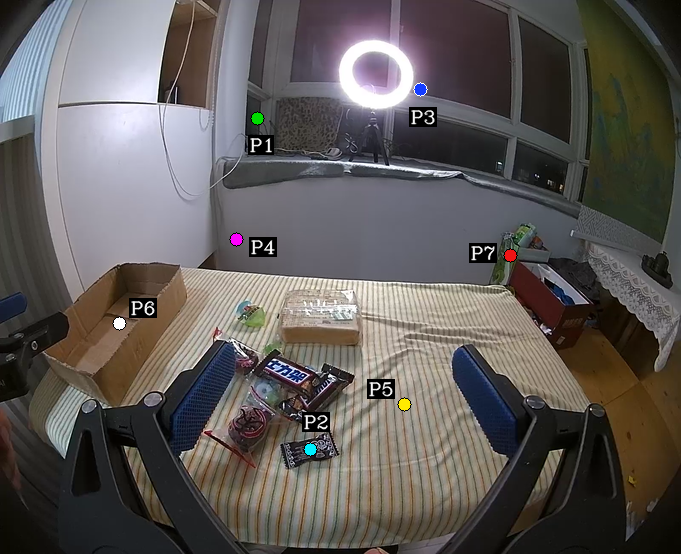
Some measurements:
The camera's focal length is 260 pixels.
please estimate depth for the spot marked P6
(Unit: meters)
Looks like 0.304 metres.
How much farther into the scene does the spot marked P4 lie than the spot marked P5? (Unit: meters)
0.641 metres more distance.
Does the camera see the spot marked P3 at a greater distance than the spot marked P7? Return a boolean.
True
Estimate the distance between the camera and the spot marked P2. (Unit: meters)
0.195 metres or so.
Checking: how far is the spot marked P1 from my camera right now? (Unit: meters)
Roughly 1.248 metres from the viewpoint.
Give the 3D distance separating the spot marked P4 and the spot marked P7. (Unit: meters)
Roughly 1.013 metres.
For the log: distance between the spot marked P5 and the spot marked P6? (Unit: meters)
I'd say 0.435 metres.
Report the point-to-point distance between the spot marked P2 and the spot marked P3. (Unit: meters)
1.709 metres
